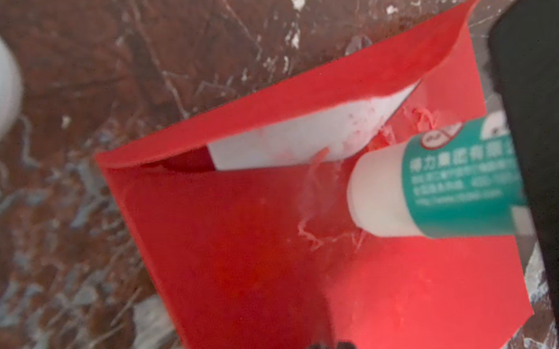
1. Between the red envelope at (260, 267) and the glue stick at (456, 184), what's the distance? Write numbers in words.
Five centimetres
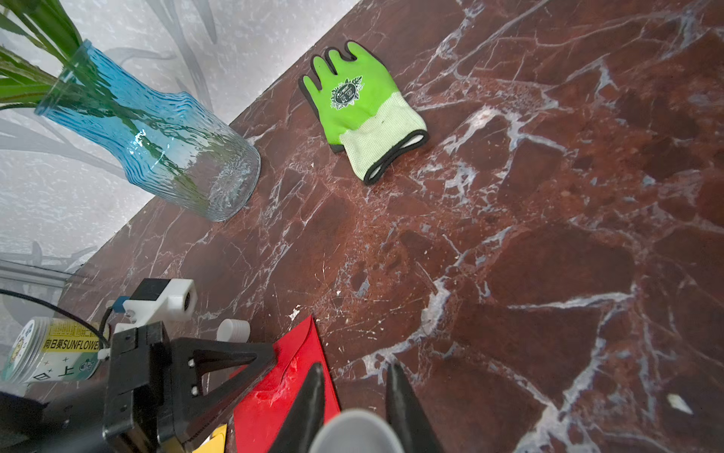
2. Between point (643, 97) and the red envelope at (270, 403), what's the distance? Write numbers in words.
Thirty-five centimetres
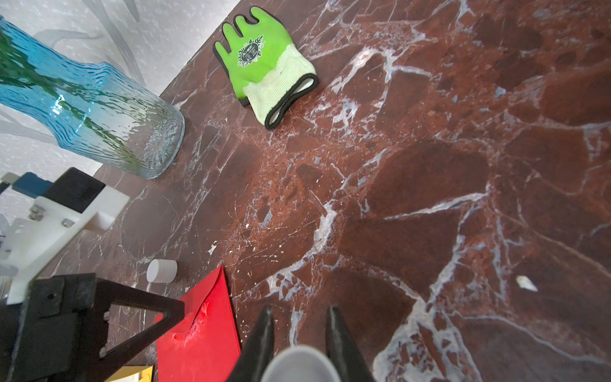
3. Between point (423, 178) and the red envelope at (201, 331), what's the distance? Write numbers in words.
Twenty-three centimetres
